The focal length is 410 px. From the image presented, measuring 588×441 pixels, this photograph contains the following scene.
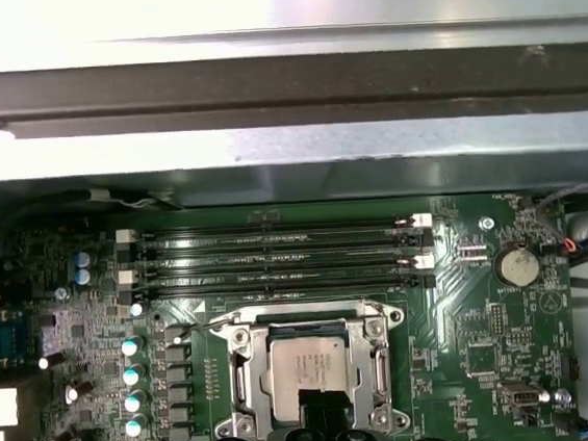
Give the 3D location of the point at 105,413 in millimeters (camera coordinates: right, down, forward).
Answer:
(-100, 102, 212)

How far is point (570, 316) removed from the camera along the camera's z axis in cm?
21.9

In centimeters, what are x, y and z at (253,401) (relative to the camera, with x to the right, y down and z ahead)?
(-2.1, 9.3, 20.6)

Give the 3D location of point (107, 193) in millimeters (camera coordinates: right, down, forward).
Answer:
(-82, -12, 180)

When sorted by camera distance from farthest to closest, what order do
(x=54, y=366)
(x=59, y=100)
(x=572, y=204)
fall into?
(x=572, y=204) > (x=54, y=366) > (x=59, y=100)

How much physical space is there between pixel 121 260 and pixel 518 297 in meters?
0.21

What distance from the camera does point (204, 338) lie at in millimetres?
215

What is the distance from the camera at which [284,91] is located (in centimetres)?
7.1

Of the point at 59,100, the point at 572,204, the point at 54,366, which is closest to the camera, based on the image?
the point at 59,100

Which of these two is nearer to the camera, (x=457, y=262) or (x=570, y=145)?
(x=570, y=145)

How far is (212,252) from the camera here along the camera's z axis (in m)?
0.22

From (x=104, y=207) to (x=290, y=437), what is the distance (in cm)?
15.4

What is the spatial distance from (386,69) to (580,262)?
0.22m

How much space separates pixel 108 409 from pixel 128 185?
0.12 meters

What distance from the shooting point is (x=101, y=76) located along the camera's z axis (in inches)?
2.79

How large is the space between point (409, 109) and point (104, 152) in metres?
0.05

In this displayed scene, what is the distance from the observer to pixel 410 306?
0.714 ft

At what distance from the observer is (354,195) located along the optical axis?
0.21 m

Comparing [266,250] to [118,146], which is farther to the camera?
[266,250]

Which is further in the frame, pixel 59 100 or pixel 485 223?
pixel 485 223

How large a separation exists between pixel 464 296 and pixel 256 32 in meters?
0.18

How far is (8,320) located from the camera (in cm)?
21.0

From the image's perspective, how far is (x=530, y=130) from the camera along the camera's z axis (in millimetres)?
73
